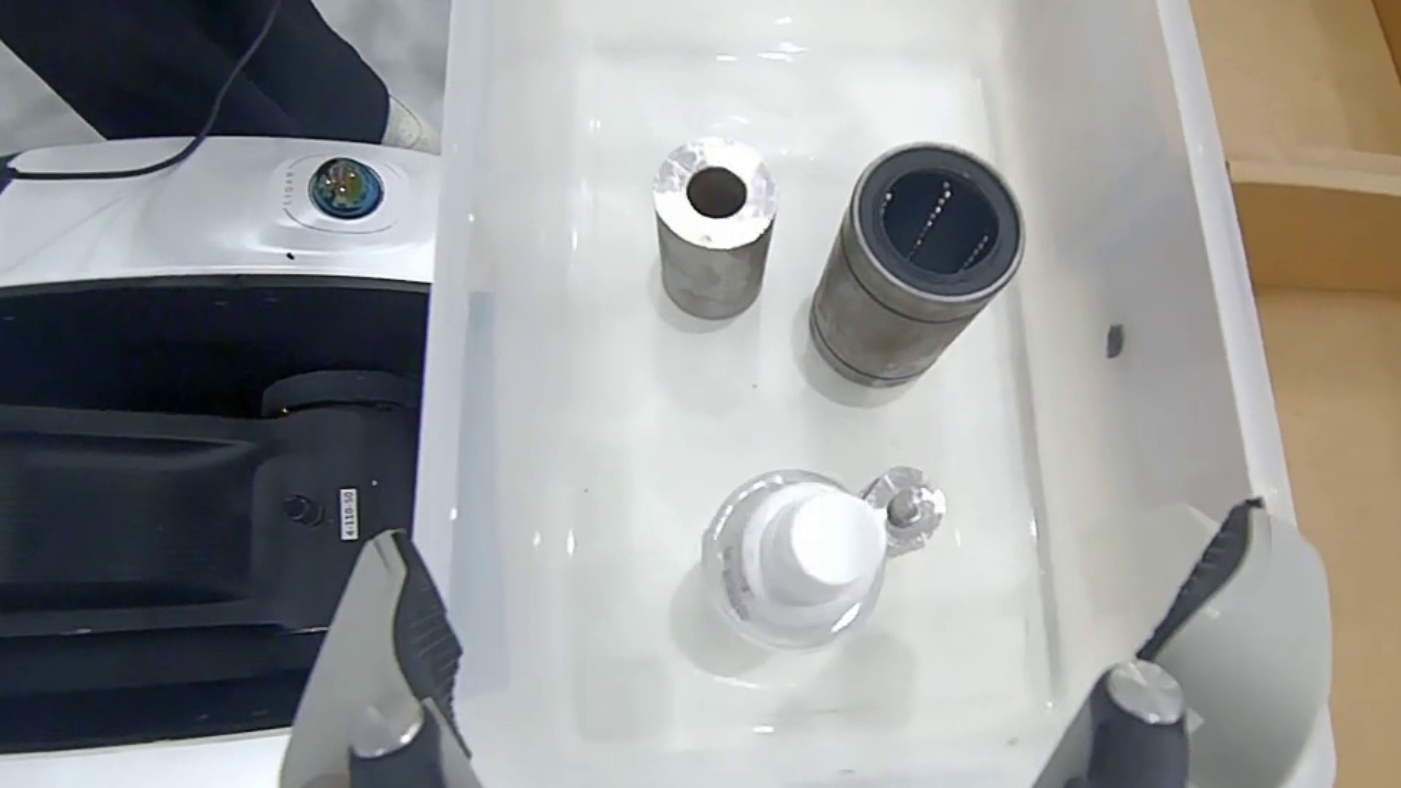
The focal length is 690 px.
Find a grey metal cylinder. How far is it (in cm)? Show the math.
Pixel: (714, 187)
Edge pixels: (714, 138), (714, 319)
Size in the image = 319 - 138 = 181 px
Actual size ~ 5.9 cm
Depth = focal length * actual size / size in the image = 690 * 5.9 / 181 = 22.5 cm
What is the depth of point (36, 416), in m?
0.463
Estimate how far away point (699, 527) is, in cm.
24.2
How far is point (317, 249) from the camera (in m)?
0.470
